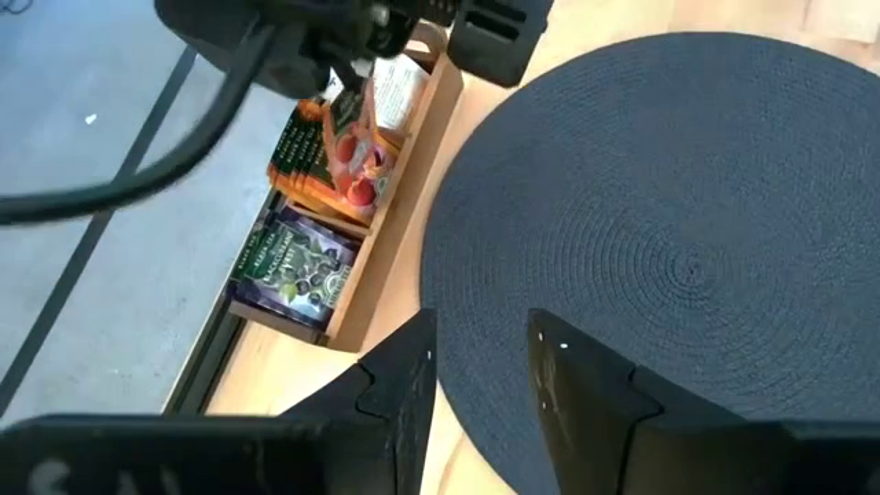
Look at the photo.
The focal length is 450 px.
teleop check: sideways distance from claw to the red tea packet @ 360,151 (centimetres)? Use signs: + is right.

-7

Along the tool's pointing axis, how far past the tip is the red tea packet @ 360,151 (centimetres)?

21

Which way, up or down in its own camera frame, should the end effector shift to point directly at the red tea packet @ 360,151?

up

